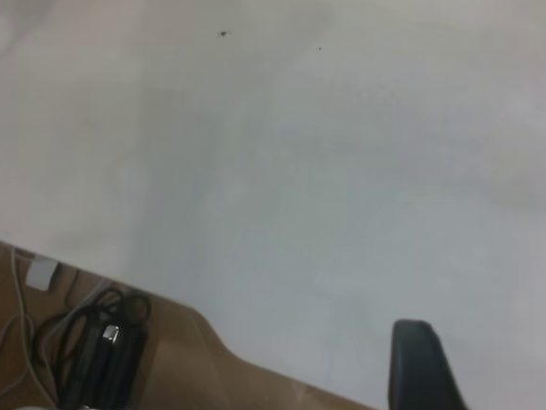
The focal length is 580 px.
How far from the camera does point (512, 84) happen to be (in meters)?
0.478

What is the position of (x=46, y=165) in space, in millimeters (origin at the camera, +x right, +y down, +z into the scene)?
(-200, -35, 520)

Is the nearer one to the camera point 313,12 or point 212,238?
point 212,238

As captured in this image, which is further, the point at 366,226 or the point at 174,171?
the point at 174,171

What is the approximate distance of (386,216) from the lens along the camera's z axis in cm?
45.8

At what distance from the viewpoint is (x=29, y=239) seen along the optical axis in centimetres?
50.0

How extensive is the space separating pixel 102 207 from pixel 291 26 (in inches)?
9.10

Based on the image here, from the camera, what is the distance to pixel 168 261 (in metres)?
0.474

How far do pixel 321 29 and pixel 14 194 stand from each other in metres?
0.307

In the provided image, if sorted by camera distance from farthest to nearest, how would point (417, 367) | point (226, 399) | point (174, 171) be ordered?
point (226, 399)
point (174, 171)
point (417, 367)

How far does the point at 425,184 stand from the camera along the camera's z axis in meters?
0.462

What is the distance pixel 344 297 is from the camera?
44.3 centimetres

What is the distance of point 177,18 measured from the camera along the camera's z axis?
54.8cm

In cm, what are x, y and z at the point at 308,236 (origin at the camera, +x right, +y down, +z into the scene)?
(2.8, 2.6, 46.2)

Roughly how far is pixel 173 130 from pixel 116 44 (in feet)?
0.359

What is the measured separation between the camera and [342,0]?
52.8 cm

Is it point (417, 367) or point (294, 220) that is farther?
point (294, 220)

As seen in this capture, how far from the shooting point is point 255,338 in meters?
0.444

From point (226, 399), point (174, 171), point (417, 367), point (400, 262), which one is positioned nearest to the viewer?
point (417, 367)

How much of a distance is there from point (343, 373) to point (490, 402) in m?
0.103

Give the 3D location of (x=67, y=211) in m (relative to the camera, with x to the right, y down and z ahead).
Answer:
(-0.176, 0.005, 0.502)

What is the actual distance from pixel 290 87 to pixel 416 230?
0.166m

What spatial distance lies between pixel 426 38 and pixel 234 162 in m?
0.196
